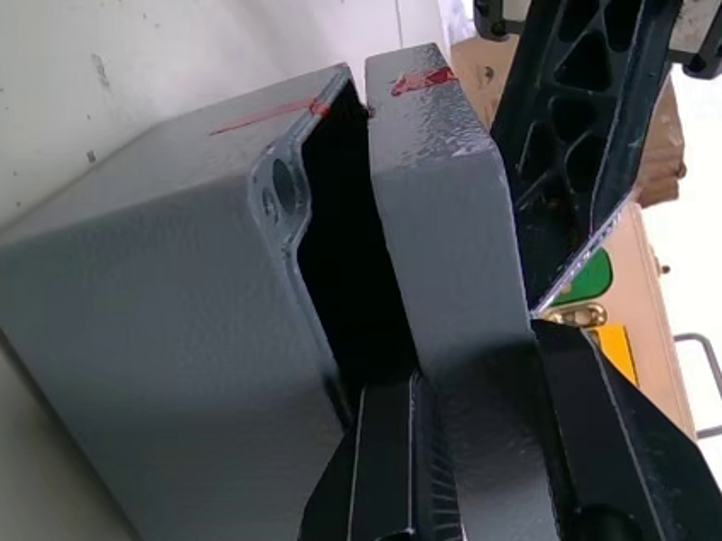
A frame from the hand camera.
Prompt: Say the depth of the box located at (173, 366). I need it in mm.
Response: approximately 94 millimeters

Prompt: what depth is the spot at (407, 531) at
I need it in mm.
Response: approximately 63 millimeters

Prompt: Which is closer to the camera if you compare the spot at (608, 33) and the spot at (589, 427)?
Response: the spot at (589, 427)

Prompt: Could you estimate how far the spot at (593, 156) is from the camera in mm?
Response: approximately 111 millimeters

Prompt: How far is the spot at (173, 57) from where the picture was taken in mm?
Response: approximately 156 millimeters

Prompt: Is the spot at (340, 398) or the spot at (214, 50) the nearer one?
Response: the spot at (340, 398)

